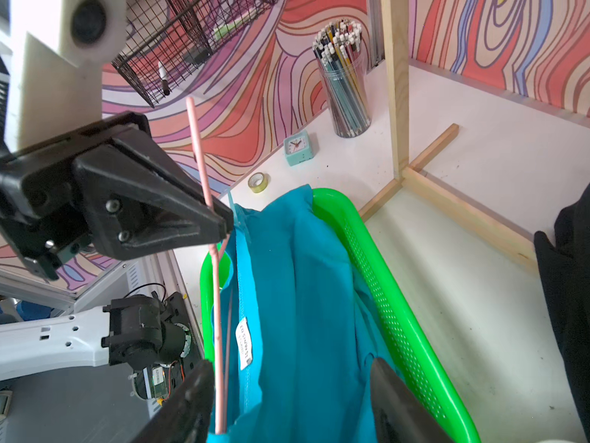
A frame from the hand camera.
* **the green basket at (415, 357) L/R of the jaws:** Right
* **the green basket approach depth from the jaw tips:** 128 millimetres
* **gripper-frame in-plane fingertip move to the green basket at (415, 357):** Right: 127 millimetres, down: 154 millimetres
